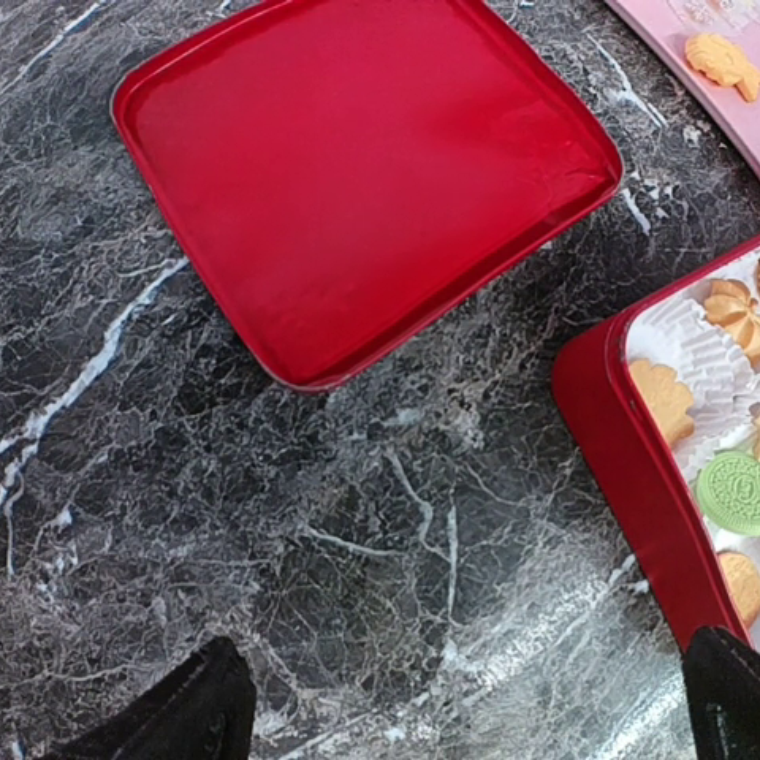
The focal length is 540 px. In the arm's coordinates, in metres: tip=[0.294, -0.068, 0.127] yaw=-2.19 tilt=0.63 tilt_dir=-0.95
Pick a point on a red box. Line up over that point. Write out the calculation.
Red box: at (632, 463)
Where the gripper would land: (403, 571)
Gap right in the image ~ 0.078 m
Gap up in the image ~ 0.040 m
Image right, in the arm's axes = (cos(yaw), sin(yaw)) = (cos(-2.19), sin(-2.19)) = (-0.580, -0.814)
Image up, in the arm's axes = (-sin(yaw), cos(yaw)) = (0.814, -0.580)
Move = gap right * image right + gap up * image up = 0.078 * (-0.580, -0.814) + 0.040 * (0.814, -0.580) = (-0.013, -0.087) m
Target = tip + move = (0.294, -0.068) + (-0.013, -0.087) = (0.281, -0.155) m
Distance to move = sqrt((-0.013)**2 + (-0.087)**2) = 0.088 m
Lined up to begin with (within 0.02 m)? 0.088 >= 0.02, so no
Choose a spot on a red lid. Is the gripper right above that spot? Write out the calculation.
Red lid: at (350, 162)
Where the gripper would land: (403, 571)
Gap right in the image ~ -0.024 m
Gap up in the image ~ 0.170 m
Image right, in the arm's axes = (cos(yaw), sin(yaw)) = (cos(-2.19), sin(-2.19)) = (-0.580, -0.814)
Image up, in the arm's axes = (-sin(yaw), cos(yaw)) = (0.814, -0.580)
Move = gap right * image right + gap up * image up = -0.024 * (-0.580, -0.814) + 0.170 * (0.814, -0.580) = (0.152, -0.079) m
Target = tip + move = (0.294, -0.068) + (0.152, -0.079) = (0.446, -0.147) m
Distance to move = sqrt(0.152**2 + (-0.079)**2) = 0.171 m
Lined up (within 0.02 m)? 0.171 >= 0.02, so no
